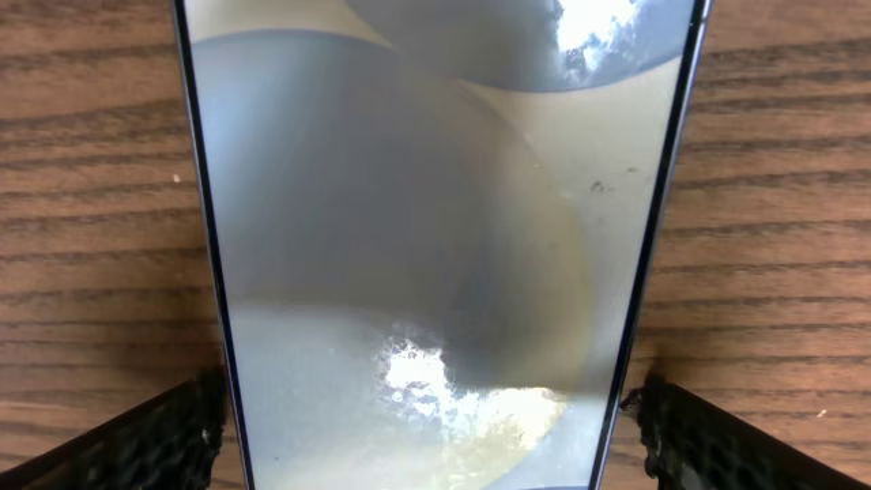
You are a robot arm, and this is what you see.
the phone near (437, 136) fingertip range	0.06 m
